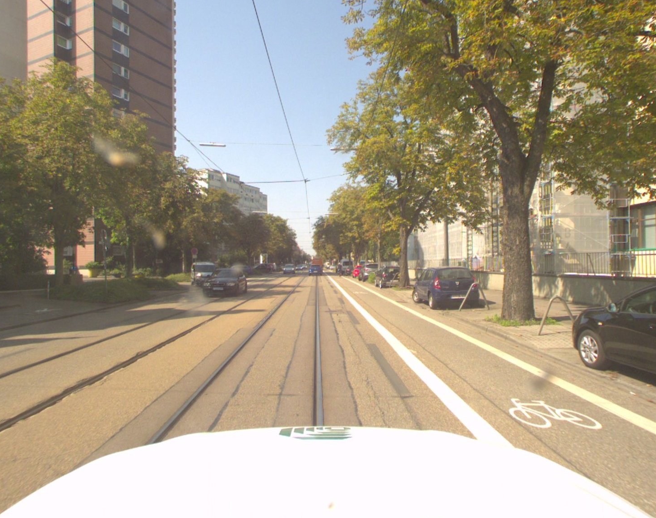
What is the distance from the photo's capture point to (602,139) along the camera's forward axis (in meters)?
9.47

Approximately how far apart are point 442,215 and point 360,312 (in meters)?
13.6

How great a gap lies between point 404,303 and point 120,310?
11.4m

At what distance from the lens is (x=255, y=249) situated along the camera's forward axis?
7831 cm

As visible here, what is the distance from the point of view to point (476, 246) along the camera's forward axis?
37361mm

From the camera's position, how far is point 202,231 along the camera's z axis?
3931 centimetres

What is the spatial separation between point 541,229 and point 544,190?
2446 mm

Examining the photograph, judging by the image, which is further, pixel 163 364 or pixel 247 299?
pixel 247 299

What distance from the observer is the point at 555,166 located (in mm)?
13963

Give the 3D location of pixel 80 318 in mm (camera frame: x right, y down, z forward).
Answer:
(-8229, 1977, 14154)

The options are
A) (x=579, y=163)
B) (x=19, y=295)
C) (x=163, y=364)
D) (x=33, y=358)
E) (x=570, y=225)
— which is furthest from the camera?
(x=570, y=225)

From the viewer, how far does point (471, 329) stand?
1118cm

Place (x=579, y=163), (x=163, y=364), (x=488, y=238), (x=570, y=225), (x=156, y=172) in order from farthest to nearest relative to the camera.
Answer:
1. (x=488, y=238)
2. (x=156, y=172)
3. (x=570, y=225)
4. (x=579, y=163)
5. (x=163, y=364)

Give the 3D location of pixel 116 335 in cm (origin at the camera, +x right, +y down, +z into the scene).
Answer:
(-487, 174, 982)

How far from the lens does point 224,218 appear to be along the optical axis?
164 feet

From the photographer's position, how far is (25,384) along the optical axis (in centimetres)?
579

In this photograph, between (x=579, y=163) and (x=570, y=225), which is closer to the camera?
(x=579, y=163)

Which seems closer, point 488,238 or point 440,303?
point 440,303

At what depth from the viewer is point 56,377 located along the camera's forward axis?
19.9 feet

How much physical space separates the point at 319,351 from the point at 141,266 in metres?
51.8

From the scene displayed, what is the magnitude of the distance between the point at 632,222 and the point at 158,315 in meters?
25.2

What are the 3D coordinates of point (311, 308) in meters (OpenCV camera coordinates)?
(-0.64, 1.77, 15.89)

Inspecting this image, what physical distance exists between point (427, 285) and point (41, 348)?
12443 mm
